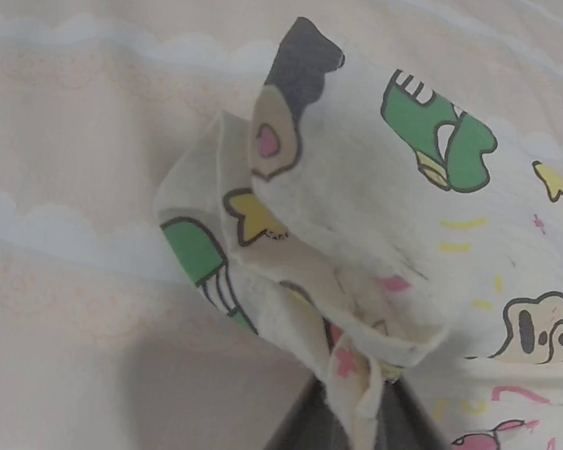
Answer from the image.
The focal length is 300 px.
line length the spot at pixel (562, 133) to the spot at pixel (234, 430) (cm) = 20.3
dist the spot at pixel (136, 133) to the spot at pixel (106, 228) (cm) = 3.1
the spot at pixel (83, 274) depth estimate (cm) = 8.2
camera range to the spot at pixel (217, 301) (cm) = 8.3
